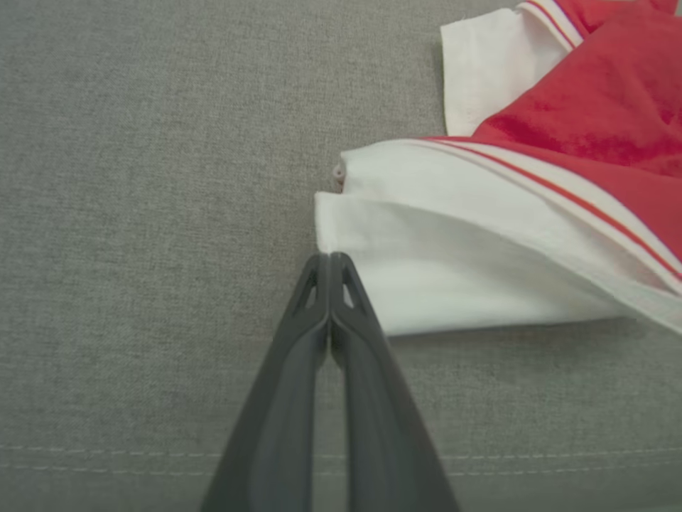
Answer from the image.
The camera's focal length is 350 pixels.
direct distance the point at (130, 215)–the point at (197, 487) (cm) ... 10.1
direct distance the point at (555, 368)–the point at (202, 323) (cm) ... 14.3
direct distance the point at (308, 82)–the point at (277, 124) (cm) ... 3.2
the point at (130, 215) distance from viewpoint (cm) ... 12.7
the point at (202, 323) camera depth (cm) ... 12.3
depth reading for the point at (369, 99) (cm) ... 17.1
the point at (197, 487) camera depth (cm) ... 11.7
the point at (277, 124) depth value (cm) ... 15.5
